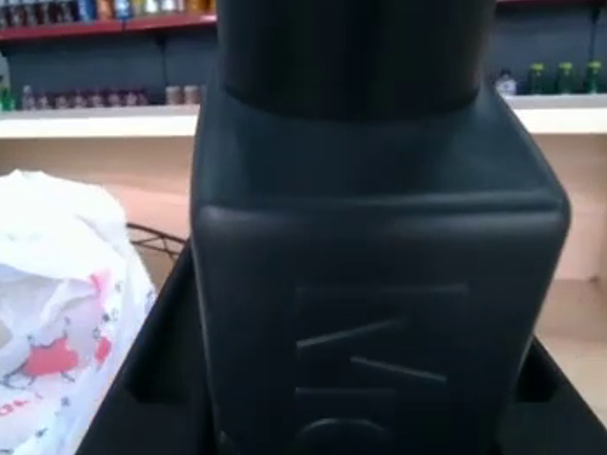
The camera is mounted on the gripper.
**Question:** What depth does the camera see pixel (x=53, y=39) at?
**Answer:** Seen from the camera, pixel (x=53, y=39) lies at a depth of 220.2 cm.

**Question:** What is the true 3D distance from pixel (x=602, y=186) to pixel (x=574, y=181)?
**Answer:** The real-world distance between pixel (x=602, y=186) and pixel (x=574, y=181) is approximately 2.5 cm.

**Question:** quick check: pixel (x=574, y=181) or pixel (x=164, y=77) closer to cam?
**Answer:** Comparing how far pixel (x=574, y=181) and pixel (x=164, y=77) are from the camera, the nearer is pixel (x=574, y=181).

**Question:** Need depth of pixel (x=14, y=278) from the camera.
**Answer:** The camera's distance to pixel (x=14, y=278) comes out to 46.6 cm.

